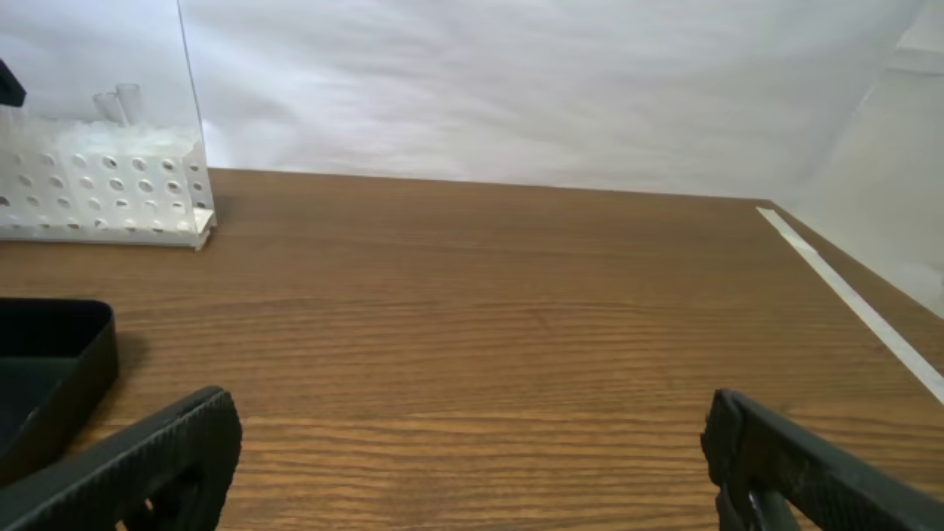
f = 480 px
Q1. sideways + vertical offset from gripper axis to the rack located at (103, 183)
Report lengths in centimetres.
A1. It's 30.4 centimetres left and 4.9 centimetres down.

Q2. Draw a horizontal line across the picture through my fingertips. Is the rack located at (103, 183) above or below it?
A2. In the picture, the rack located at (103, 183) is above the fingertips.

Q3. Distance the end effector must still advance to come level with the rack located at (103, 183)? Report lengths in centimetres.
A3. The rack located at (103, 183) is 29.9 centimetres ahead.

